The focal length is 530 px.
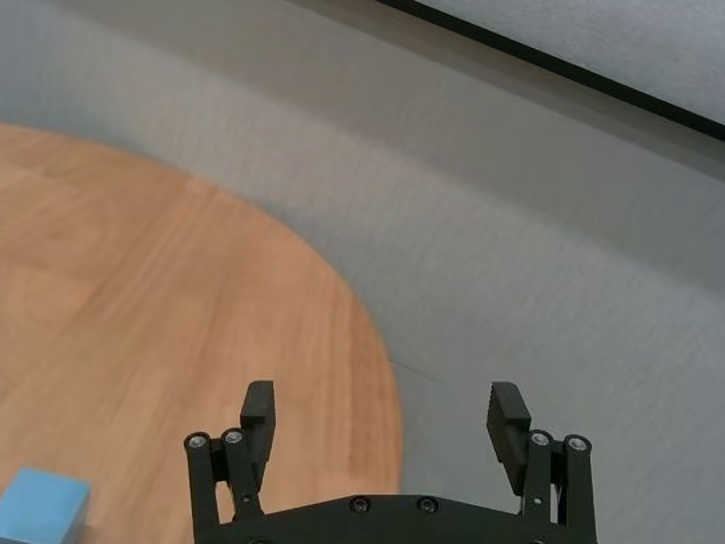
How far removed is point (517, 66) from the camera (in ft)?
1.521

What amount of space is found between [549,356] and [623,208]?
0.175 metres

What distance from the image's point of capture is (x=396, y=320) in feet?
1.969

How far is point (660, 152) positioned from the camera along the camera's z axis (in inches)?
18.34

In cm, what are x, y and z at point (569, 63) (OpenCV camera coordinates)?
(17.2, -17.3, 43.3)

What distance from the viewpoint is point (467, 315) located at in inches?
22.71

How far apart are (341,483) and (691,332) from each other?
405mm

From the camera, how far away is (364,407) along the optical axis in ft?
1.208

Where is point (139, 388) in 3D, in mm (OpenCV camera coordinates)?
(-134, 70, 313)

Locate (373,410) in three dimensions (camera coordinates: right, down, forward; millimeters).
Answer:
(8, 96, 370)

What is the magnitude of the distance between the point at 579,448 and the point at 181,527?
0.659 feet

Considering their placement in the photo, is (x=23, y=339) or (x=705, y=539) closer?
(x=23, y=339)

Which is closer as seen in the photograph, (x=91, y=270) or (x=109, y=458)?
(x=109, y=458)

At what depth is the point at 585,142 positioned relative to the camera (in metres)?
0.477

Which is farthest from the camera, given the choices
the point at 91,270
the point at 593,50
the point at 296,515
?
the point at 593,50

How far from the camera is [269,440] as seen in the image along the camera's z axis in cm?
15.0

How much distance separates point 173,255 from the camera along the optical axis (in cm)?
44.2

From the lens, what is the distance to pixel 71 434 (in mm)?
273

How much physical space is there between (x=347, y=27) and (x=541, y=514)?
464 millimetres

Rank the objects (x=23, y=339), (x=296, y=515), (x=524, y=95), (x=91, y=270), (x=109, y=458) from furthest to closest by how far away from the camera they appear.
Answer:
(x=524, y=95) → (x=91, y=270) → (x=23, y=339) → (x=109, y=458) → (x=296, y=515)

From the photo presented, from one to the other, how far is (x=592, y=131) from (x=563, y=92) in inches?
1.73

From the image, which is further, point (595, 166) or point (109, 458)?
point (595, 166)

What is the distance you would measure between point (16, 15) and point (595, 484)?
844 millimetres
